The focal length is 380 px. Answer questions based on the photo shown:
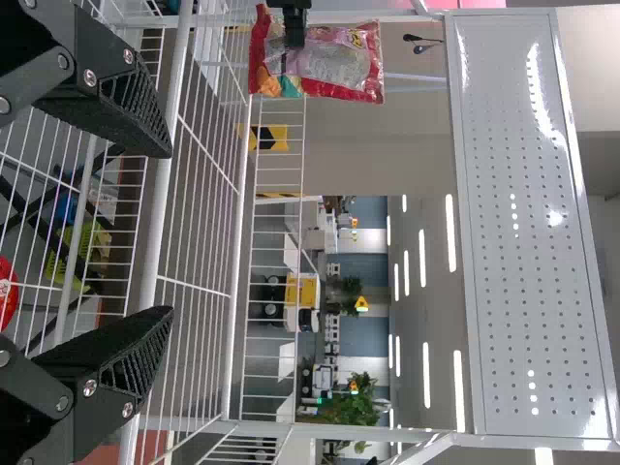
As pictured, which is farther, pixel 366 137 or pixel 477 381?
pixel 366 137

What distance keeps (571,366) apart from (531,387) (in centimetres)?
6.2

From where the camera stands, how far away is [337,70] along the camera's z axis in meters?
0.60

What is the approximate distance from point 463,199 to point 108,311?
0.59 meters

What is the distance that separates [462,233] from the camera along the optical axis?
1.873 feet

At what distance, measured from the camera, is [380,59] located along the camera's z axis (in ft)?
2.05

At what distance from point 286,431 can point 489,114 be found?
572mm

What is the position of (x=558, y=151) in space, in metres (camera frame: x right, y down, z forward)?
(0.385, -0.124, 0.597)

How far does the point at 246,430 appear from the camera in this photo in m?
0.52

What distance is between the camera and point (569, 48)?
171.7cm

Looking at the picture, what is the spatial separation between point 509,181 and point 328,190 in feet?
5.94

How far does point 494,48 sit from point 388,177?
1515 mm

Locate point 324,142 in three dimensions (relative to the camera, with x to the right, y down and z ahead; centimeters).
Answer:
(4.6, -41.1, 179.4)

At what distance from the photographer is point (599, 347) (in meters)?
0.52

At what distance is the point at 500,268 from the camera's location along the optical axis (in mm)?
556

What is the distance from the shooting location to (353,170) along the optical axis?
2.07m

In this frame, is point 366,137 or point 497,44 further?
point 366,137

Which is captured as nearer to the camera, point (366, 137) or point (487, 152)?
point (487, 152)

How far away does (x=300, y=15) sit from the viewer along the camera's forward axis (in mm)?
481

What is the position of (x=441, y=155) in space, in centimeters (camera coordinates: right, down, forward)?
(62.4, -36.9, 187.4)

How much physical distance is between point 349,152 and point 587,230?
1394 mm
